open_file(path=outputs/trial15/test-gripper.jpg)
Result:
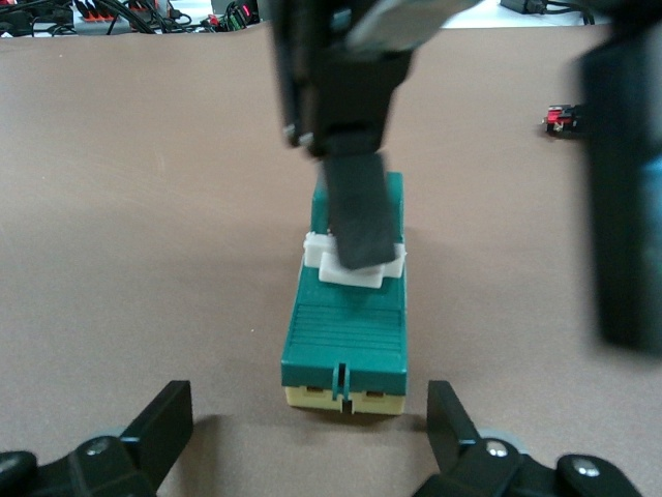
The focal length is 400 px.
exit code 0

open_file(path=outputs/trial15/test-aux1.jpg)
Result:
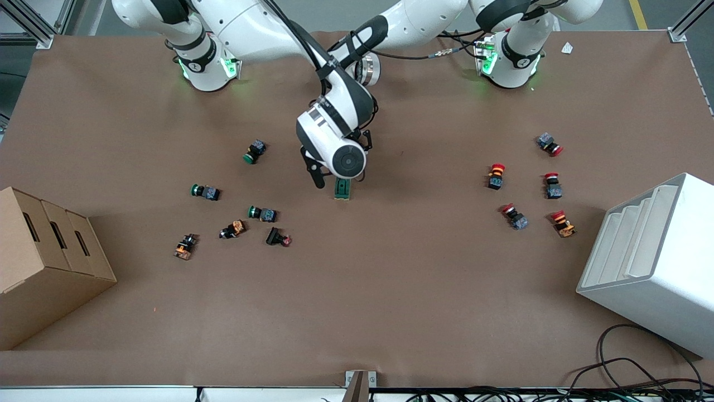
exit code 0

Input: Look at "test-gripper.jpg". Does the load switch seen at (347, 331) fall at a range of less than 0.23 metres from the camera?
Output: Yes
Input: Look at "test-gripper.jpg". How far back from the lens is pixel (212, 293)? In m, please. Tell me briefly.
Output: Somewhere near 0.203 metres.
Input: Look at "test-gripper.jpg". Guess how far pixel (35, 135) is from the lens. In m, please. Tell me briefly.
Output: Depth: 0.355 metres.
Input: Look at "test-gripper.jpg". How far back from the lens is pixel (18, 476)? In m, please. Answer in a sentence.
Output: Pixel (18, 476) sits about 0.095 metres away.
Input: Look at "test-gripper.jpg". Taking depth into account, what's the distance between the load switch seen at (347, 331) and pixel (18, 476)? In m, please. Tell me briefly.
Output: Around 0.097 metres, point to point.
